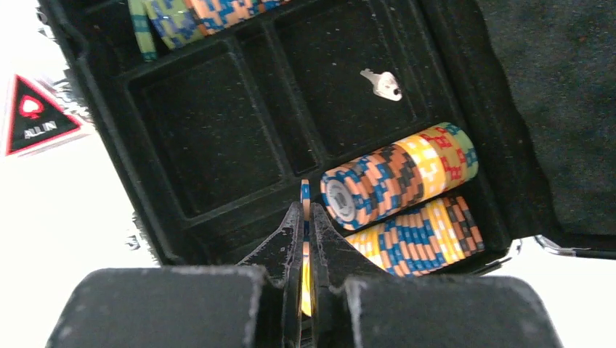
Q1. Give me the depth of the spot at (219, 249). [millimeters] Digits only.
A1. 209

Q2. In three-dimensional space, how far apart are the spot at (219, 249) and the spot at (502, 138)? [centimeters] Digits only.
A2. 18.9

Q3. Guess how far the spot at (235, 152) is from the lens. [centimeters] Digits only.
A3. 21.1

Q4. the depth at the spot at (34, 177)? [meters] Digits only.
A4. 0.218

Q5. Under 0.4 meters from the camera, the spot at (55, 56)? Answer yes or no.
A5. yes

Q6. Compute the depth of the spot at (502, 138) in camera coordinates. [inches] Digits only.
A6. 7.1

